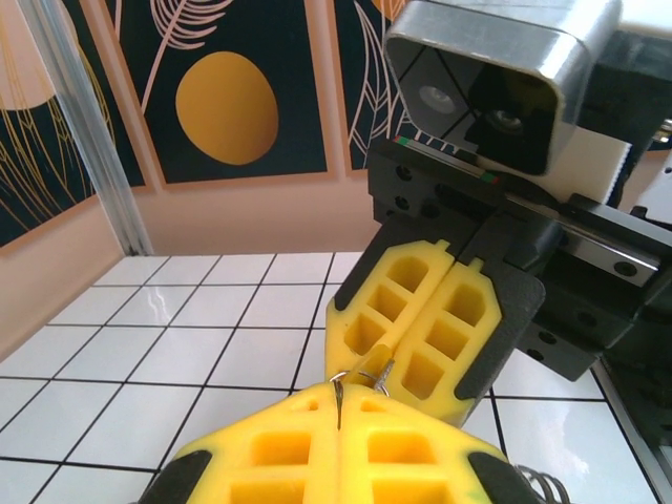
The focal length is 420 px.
(1) What's the distance from my viewpoint to pixel column 478, row 172?
(A) 0.07 m
(B) 0.14 m
(C) 0.10 m
Solution: (B) 0.14 m
(2) Would pixel column 634, row 384 be farther from the viewpoint than pixel column 477, row 60?
(A) No
(B) Yes
Solution: (B) Yes
(3) camera distance: pixel column 158, row 131 less than pixel column 526, row 361?
(A) Yes
(B) No
Solution: (B) No
(4) How far is pixel column 597, row 329 from where the picture was taken?
(A) 0.14 m
(B) 0.07 m
Solution: (A) 0.14 m
